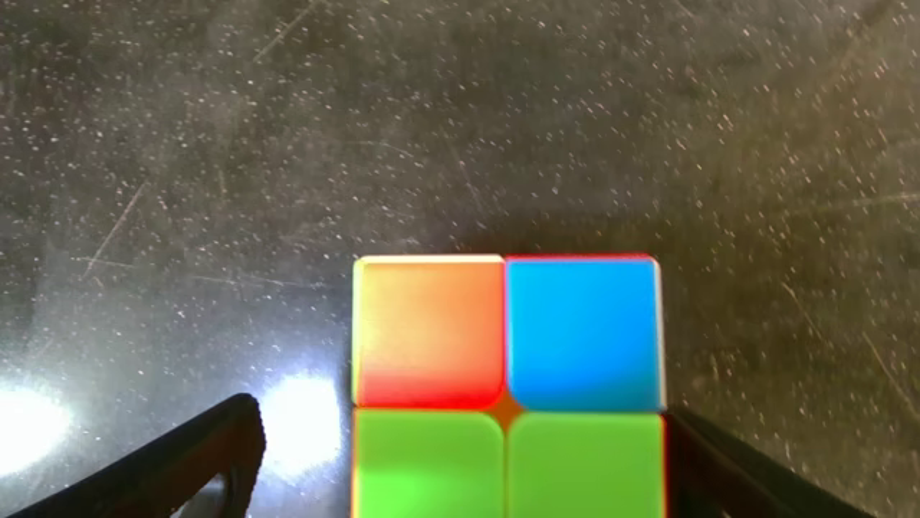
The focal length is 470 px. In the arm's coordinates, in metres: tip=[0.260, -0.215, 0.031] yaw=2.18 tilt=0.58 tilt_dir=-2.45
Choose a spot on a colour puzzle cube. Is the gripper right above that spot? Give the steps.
Colour puzzle cube: at (506, 389)
Spot straight below the gripper: (458, 408)
Gap right in the image ≈ 0.009 m
Gap up in the image ≈ 0.009 m
Image right, in the arm's axes = (cos(yaw), sin(yaw)) = (cos(2.18), sin(2.18)) = (-0.572, 0.820)
Image up, in the arm's axes = (-sin(yaw), cos(yaw)) = (-0.820, -0.572)
Move = gap right × image right + gap up × image up = 0.009 × (-0.572, 0.820) + 0.009 × (-0.820, -0.572) = (-0.013, 0.002) m
Target = tip + move = (0.260, -0.215) + (-0.013, 0.002) = (0.247, -0.213) m
Distance to move = √((-0.013)² + 0.002²) = 0.013 m
Lined up (within 0.02 m)? 0.013 < 0.02, so yes
